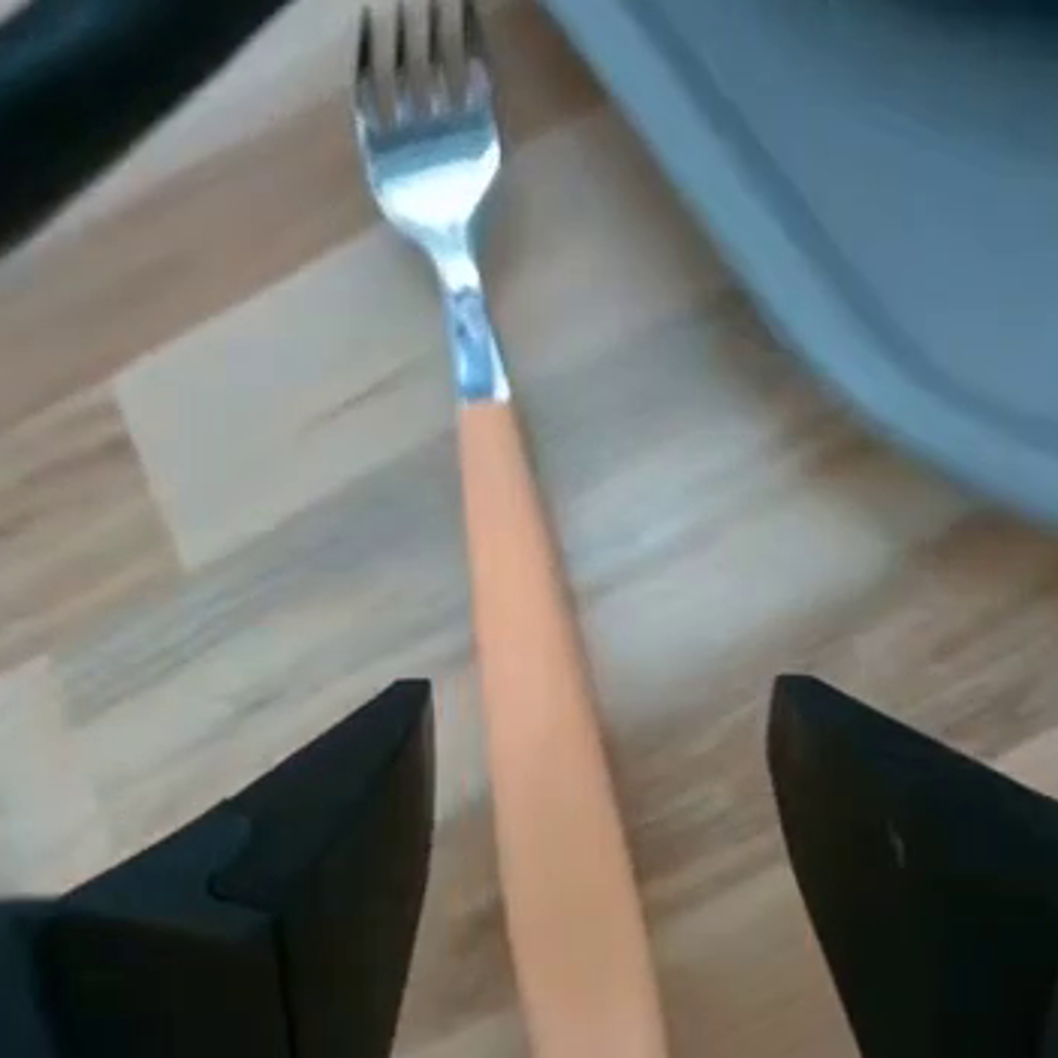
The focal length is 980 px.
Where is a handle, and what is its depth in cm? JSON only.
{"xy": [580, 938], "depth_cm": 13.8}
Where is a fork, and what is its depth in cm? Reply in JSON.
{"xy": [426, 91], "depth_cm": 18.4}
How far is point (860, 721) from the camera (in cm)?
9.2
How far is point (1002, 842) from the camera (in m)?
0.068
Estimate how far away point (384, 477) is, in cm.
17.2
